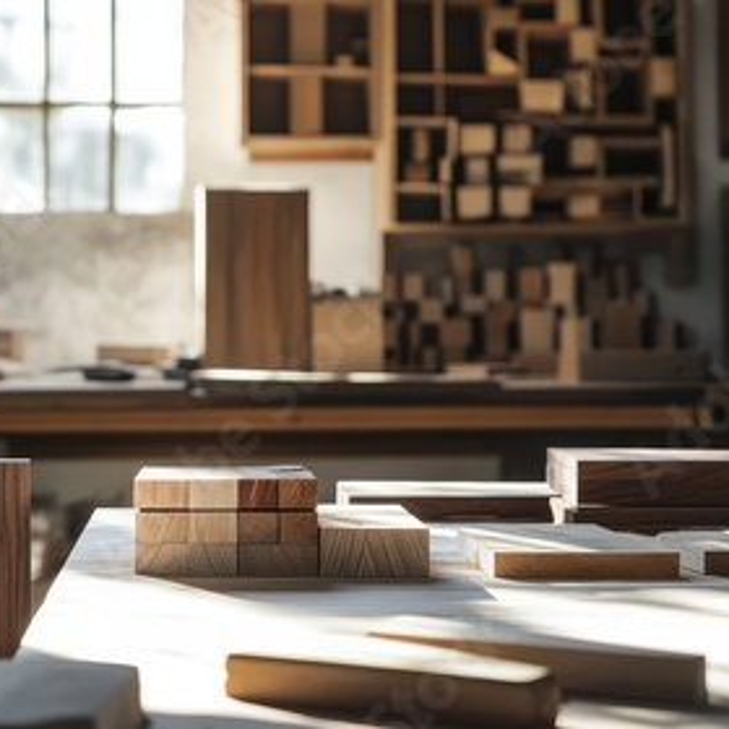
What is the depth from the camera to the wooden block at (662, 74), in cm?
708.2
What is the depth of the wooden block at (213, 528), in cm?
206.8
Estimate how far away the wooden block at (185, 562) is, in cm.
206.6
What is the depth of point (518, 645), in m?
1.42
